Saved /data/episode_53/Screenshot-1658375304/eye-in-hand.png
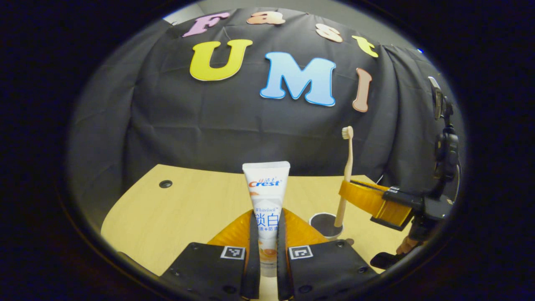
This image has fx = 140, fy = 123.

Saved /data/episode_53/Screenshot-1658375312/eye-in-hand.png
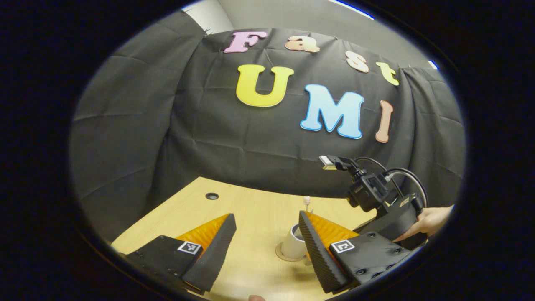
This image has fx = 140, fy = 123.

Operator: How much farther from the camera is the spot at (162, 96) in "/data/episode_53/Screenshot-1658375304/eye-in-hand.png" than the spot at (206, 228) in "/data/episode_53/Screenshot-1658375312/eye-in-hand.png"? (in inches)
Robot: 17.5 inches
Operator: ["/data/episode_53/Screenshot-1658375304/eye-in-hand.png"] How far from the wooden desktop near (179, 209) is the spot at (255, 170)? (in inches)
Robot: 15.0 inches
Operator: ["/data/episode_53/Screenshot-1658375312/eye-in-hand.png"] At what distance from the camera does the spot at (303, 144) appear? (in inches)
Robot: 31.5 inches
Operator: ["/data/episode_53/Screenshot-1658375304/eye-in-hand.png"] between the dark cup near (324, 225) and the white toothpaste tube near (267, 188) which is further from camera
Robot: the dark cup
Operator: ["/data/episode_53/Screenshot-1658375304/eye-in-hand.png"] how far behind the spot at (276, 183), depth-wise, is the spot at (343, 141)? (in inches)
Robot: 24.0 inches
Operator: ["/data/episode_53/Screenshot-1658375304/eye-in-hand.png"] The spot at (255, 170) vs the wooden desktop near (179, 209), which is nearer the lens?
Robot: the spot at (255, 170)
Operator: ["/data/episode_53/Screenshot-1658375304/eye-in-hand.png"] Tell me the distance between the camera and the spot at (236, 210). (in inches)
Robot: 14.7 inches
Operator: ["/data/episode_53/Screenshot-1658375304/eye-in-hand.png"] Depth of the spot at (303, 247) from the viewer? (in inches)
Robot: 2.4 inches
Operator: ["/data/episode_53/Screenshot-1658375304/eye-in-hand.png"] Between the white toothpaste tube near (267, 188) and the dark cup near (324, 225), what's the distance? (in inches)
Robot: 9.0 inches
